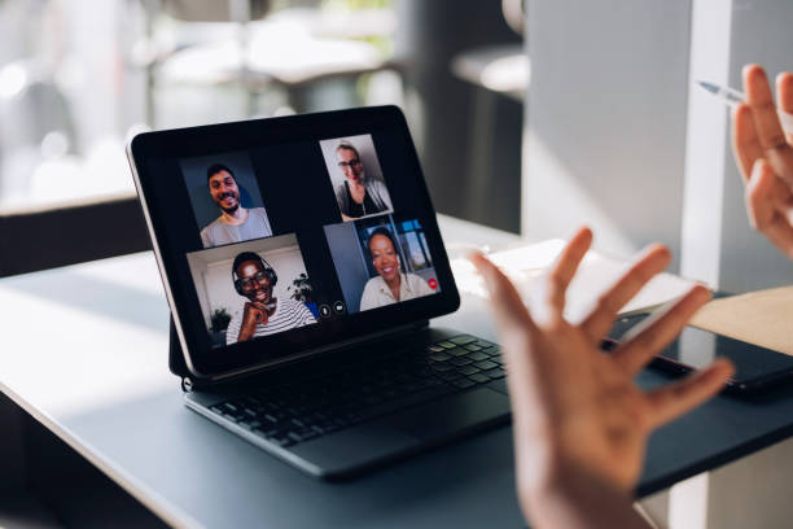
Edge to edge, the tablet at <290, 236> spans 9.2 inches.
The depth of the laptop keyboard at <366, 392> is 41.9 inches.
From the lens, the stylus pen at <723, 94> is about 48.0 inches away.
